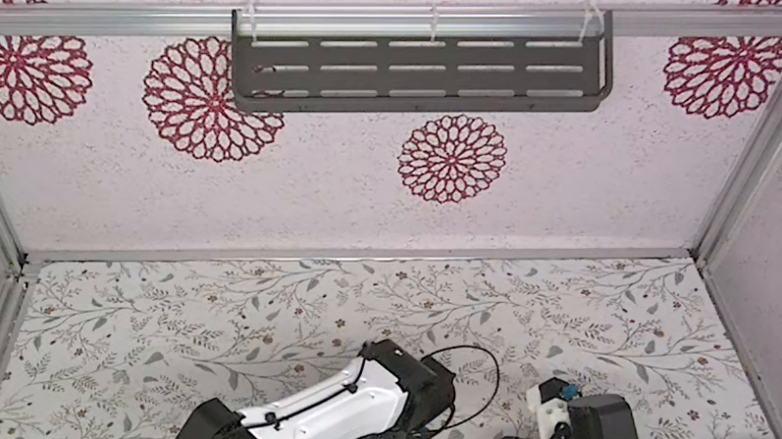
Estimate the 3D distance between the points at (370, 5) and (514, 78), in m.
0.210
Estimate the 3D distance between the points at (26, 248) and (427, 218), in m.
0.694
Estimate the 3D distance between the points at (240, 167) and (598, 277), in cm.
61.2
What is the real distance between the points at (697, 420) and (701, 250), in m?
0.367
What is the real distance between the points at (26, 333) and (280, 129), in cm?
50.6
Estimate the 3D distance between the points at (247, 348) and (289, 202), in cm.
25.8
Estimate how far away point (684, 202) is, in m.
1.202
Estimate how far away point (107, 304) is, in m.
1.180
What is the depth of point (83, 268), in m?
1.230
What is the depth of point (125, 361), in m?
1.106
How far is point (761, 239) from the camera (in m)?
1.145
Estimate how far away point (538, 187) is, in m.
1.196
